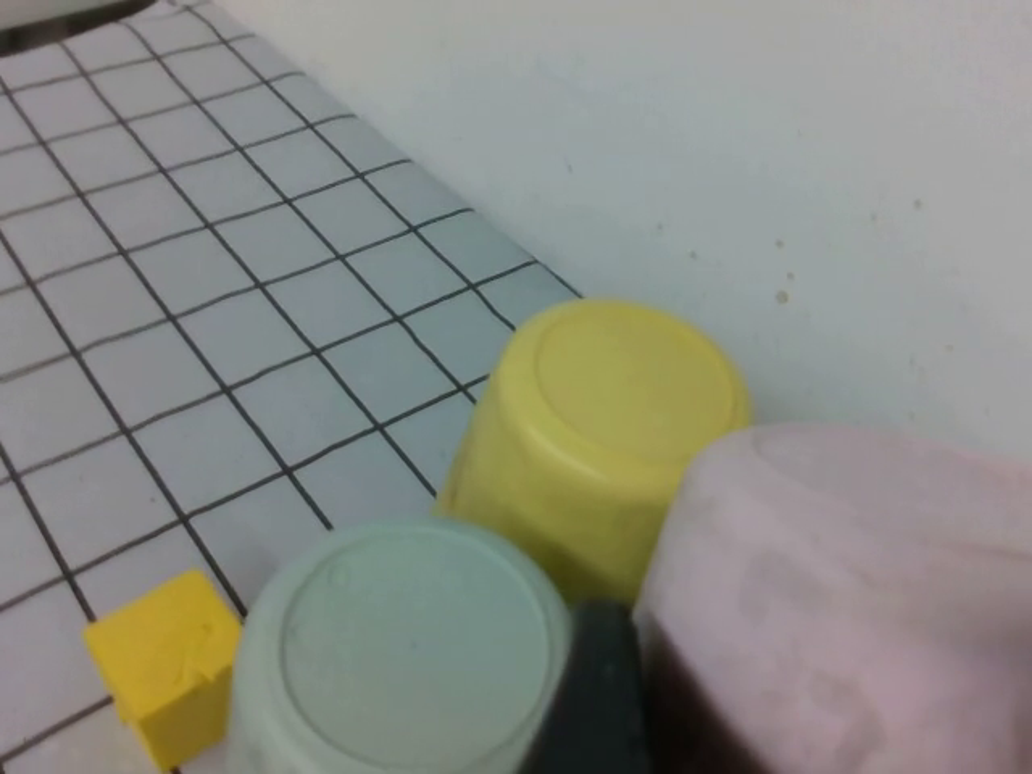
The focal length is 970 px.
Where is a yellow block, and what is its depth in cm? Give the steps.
Pixel: (163, 652)
Endpoints: (140, 599), (218, 739)
Size in the image = √((218 - 140)² + (739 - 599)²) = 160 px
Physical size ≈ 5.0 cm
Distance = focal length × physical size / size in the image = 970 × 5.0 / 160 = 30.3 cm
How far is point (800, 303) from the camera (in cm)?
35.8
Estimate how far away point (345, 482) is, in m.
0.378
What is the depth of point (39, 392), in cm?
39.2
